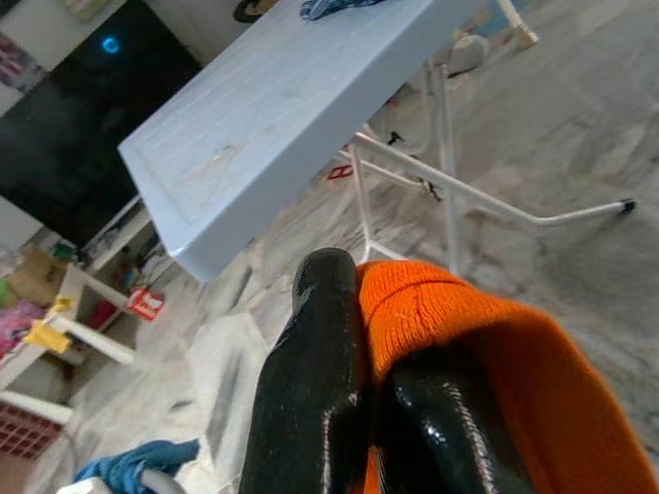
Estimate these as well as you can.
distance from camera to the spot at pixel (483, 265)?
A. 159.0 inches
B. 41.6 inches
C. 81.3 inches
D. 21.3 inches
B. 41.6 inches
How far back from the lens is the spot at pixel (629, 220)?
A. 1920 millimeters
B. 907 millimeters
B. 907 millimeters
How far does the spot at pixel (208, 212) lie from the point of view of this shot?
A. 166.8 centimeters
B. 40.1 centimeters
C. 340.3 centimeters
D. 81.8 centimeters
B. 40.1 centimeters
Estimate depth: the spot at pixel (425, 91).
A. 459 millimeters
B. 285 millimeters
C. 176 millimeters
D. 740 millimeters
D. 740 millimeters
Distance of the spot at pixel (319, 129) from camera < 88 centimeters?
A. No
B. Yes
B. Yes
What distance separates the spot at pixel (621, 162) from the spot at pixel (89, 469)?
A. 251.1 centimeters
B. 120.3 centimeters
B. 120.3 centimeters
